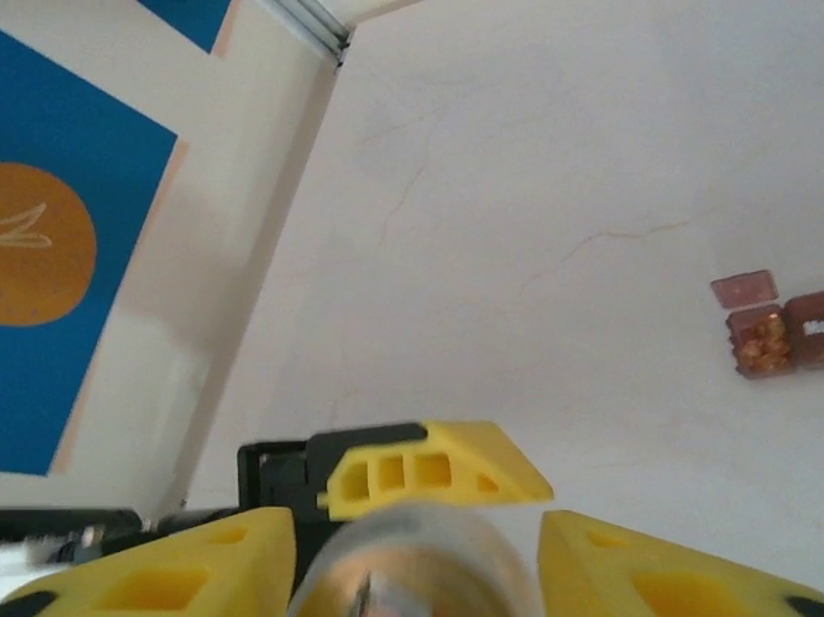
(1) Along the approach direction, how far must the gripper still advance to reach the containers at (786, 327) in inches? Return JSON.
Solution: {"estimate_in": 7.9}
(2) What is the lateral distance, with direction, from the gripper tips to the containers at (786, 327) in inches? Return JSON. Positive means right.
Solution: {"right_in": 7.9}
